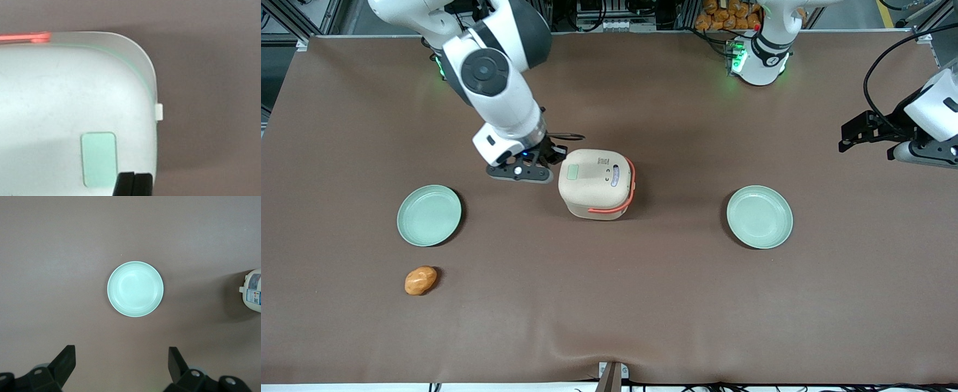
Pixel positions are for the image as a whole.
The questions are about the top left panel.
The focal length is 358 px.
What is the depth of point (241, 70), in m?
0.433
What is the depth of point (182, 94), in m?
0.441
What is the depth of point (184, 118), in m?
0.447
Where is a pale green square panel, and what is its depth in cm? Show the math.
Pixel: (100, 159)
Opposite edges: (82, 160), (116, 159)
Apparent size = √((116 − 82)² + (160 − 159)²) = 34 px
Physical size ≈ 2.6 cm
Depth = focal length × physical size / apparent size = 358 × 2.6 / 34 = 27.4 cm
